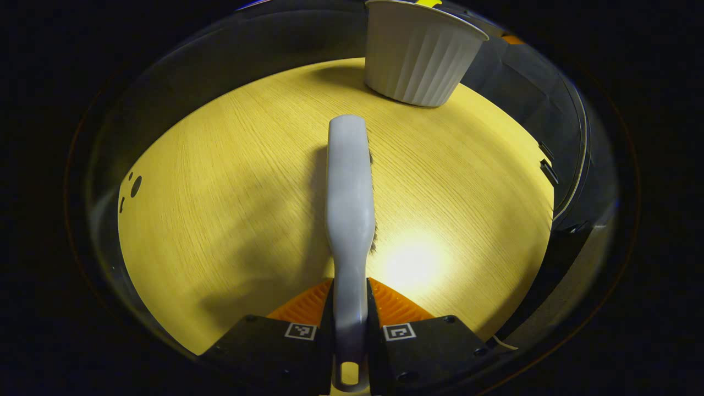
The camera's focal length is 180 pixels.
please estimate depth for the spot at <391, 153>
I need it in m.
~0.191 m
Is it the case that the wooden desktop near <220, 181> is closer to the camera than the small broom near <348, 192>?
No
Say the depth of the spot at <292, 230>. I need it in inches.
~5.8 in
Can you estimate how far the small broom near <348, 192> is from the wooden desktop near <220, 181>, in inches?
~6.1 in
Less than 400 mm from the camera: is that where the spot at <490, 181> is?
Yes
